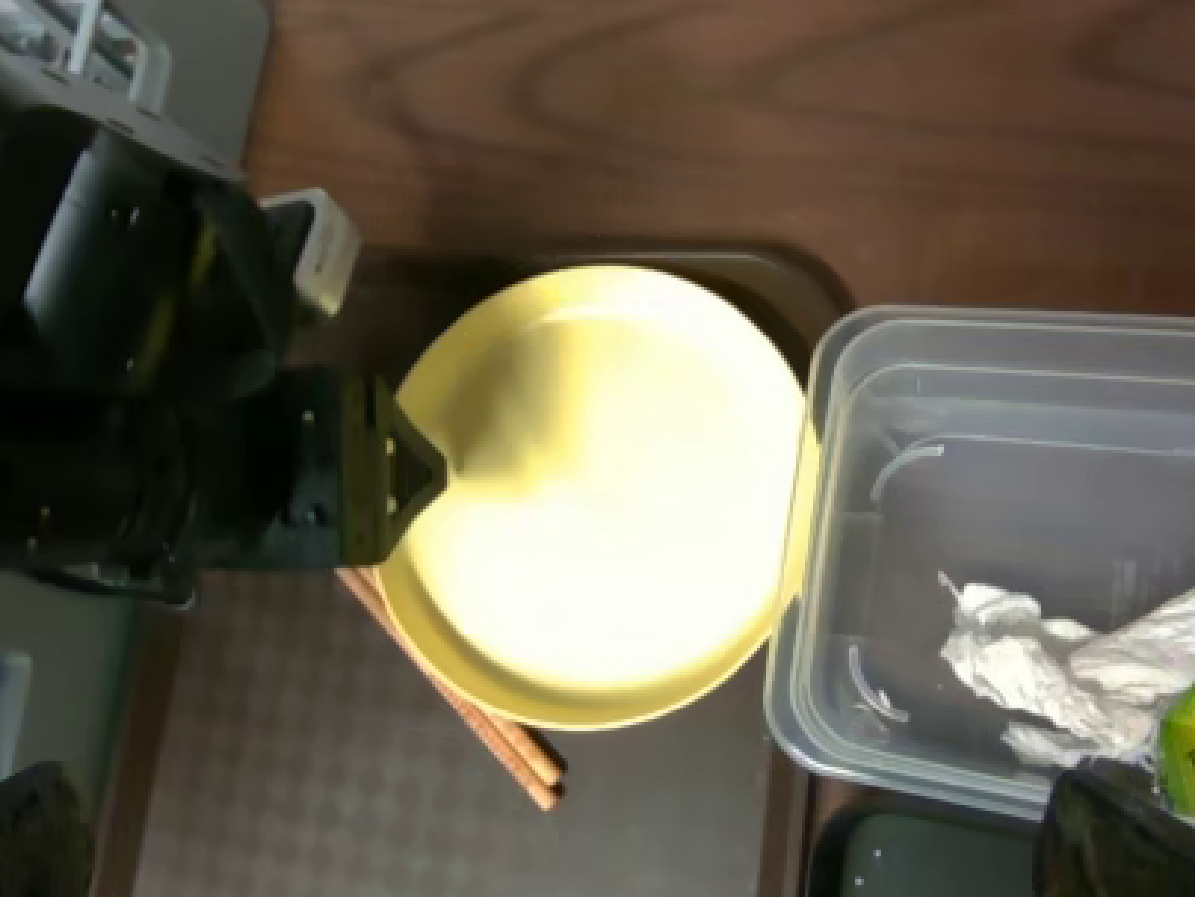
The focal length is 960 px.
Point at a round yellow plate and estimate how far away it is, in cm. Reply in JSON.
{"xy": [601, 398], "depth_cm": 40.4}
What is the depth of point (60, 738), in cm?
42.0
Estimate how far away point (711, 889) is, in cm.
35.0
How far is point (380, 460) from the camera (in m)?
0.320
